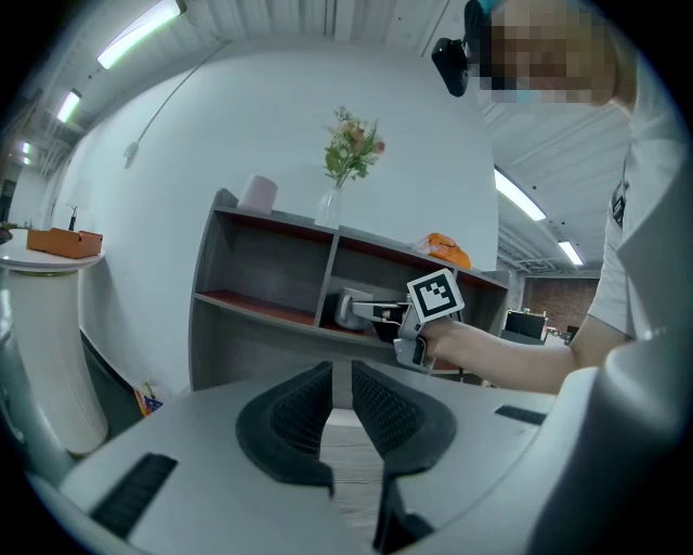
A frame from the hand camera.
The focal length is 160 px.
In this image, the depth of point column 227, row 260 is roughly 0.420m.
distance from point column 271, row 182 to point column 331, row 338 is roughly 0.460m
Relative to the camera, point column 469, row 247 sits at a depth of 0.533m.
From where the picture was taken, point column 271, row 182 is about 0.354m away.
Relative to the camera, point column 286, row 350 sits at a depth of 0.456m.
